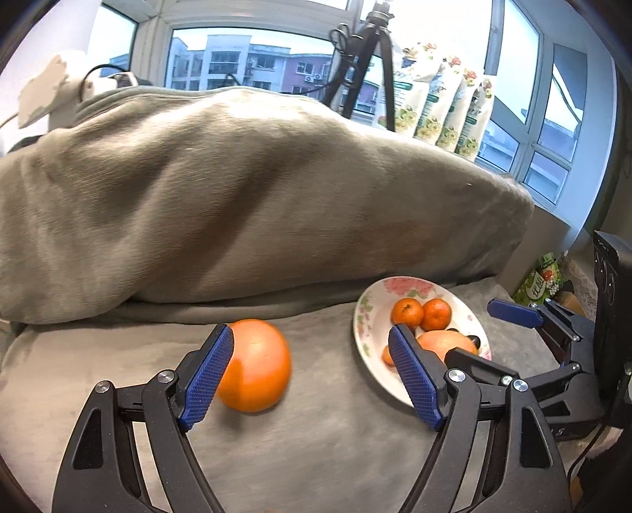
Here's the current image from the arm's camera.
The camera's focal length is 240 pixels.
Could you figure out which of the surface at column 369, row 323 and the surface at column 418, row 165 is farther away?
Checking the surface at column 369, row 323 against the surface at column 418, row 165, the farther from the camera turns out to be the surface at column 369, row 323.
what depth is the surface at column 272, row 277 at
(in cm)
Along the camera's viewing axis, the surface at column 272, row 277 is 22.0 centimeters out.
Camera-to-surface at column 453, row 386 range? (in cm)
The surface at column 453, row 386 lies at roughly 6.5 centimeters from the camera.
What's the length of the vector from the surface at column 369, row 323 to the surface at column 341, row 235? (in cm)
The segment joining the surface at column 369, row 323 and the surface at column 341, row 235 has a length of 10.1 centimeters.
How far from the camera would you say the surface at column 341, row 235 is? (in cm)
From the viewpoint of this photo, the surface at column 341, row 235 is 20.6 centimeters away.
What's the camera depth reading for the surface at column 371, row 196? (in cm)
The image puts the surface at column 371, row 196 at a depth of 19.2 centimeters.
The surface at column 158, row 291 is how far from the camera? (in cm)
Seen from the camera, the surface at column 158, row 291 lies at a depth of 19.6 centimeters.
